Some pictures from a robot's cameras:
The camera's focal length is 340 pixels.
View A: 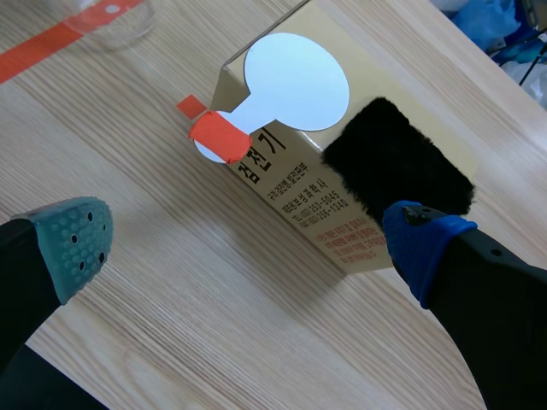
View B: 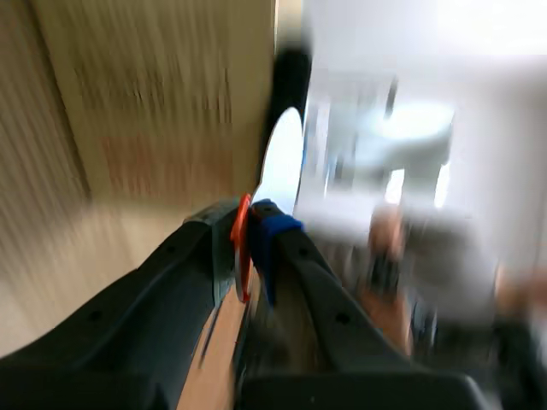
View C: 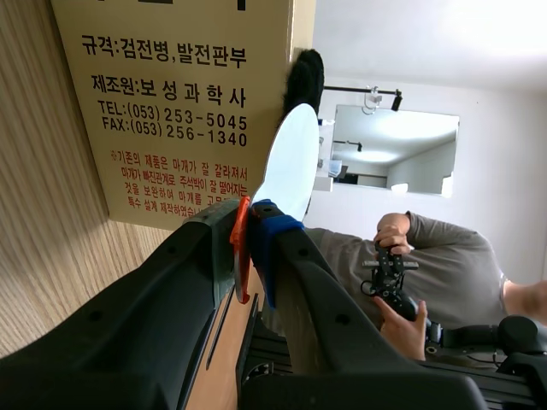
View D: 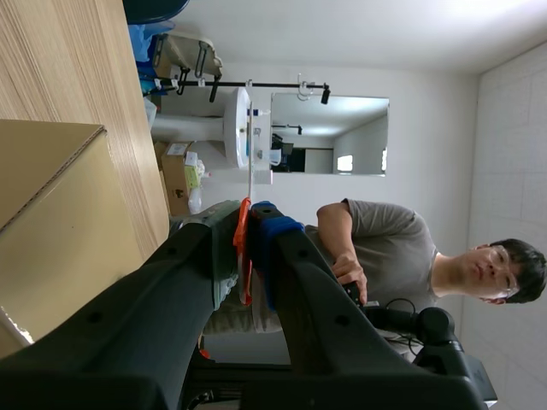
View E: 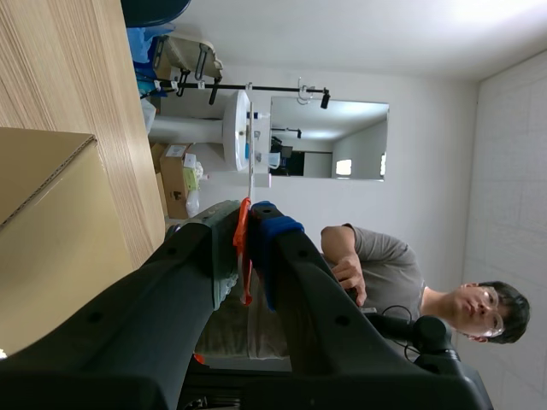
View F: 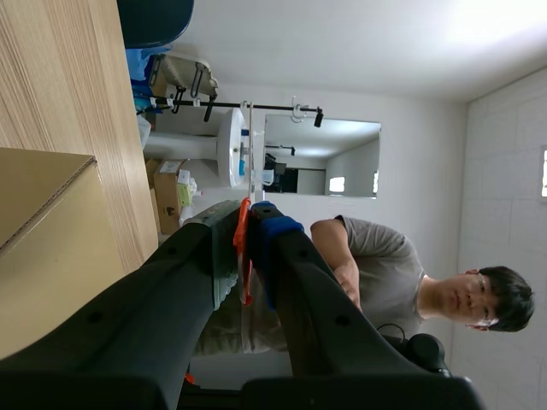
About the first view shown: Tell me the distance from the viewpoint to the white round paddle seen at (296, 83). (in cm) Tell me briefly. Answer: 20.6 cm, roughly.
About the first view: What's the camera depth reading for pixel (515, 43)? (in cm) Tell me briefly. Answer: That's 153.7 cm.
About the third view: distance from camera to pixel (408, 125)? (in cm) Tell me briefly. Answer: Somewhere near 241.2 cm.
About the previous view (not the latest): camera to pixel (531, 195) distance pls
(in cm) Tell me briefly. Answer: It's about 184.2 cm away.
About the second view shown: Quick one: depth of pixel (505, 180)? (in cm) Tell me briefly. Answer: Somewhere near 222.2 cm.
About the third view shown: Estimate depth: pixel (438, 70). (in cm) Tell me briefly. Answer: The camera is 206.5 cm from pixel (438, 70).
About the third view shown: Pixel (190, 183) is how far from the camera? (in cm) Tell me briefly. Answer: The camera is 17.0 cm from pixel (190, 183).
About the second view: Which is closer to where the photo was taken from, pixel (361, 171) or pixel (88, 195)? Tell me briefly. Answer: Pixel (88, 195) is closer to the camera.
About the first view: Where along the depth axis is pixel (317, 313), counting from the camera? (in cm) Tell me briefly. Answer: About 27.6 cm from the camera.
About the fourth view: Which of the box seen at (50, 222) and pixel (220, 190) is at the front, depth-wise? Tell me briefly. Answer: The box seen at (50, 222) is nearer.
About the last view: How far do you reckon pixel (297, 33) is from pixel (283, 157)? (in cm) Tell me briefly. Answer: Straight line: 112.2 cm.
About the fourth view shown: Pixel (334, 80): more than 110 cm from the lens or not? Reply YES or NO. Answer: YES
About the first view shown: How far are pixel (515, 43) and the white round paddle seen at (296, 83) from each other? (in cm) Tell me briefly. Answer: ~184.9 cm
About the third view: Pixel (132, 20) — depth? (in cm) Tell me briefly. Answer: That's 13.2 cm.
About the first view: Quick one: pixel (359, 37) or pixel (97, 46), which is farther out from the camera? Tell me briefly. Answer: Pixel (359, 37).
